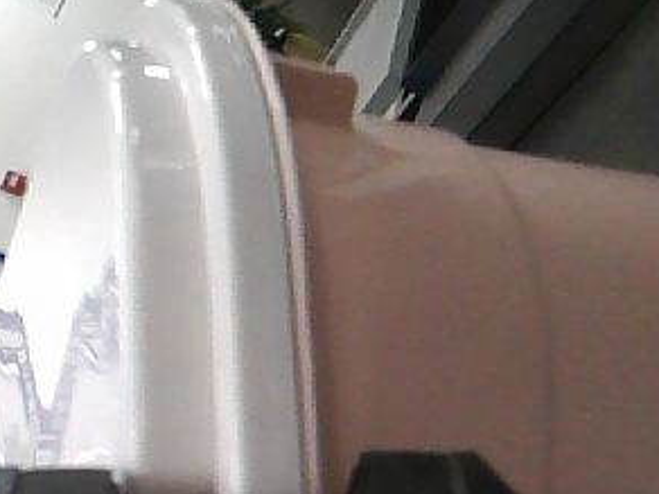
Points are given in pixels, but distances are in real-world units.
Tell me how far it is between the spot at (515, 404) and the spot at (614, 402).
1.7 cm.
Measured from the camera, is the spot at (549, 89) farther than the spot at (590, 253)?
Yep.
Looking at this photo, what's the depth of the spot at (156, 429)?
11.0 cm.
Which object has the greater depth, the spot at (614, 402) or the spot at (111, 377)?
The spot at (614, 402).
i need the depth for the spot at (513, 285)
15.3 cm.
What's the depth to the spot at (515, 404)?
14.8 cm.
